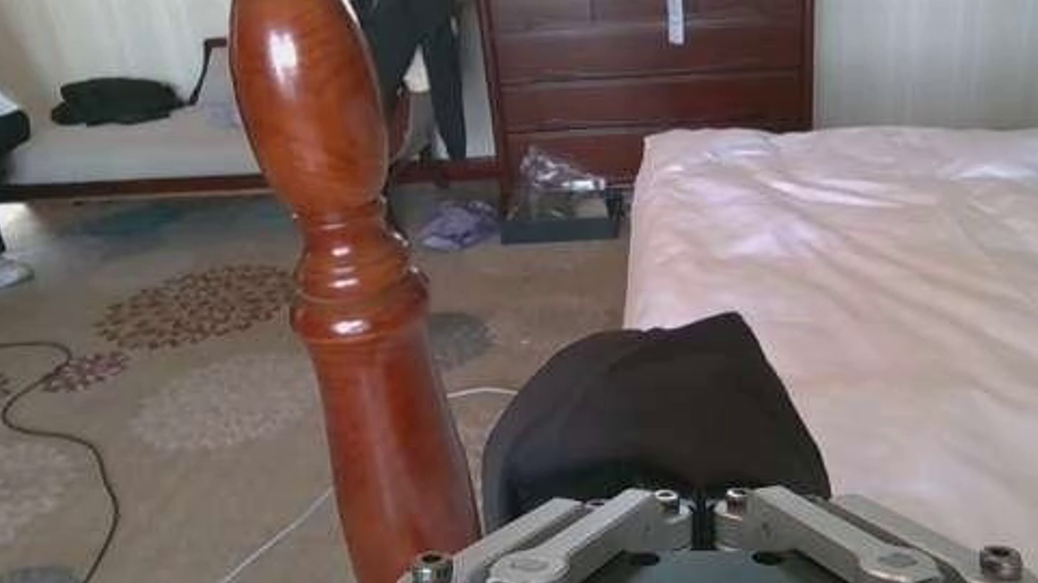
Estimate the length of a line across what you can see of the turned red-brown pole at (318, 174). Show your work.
Physical span ≈ 6.7 cm
Edge pixels: (272, 186), (387, 157)
Apparent span = sqrt((387 - 272)^2 + (186 - 157)^2) = 119 px
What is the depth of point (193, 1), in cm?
339.4
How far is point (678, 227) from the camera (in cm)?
121.8
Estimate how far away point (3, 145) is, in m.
2.88
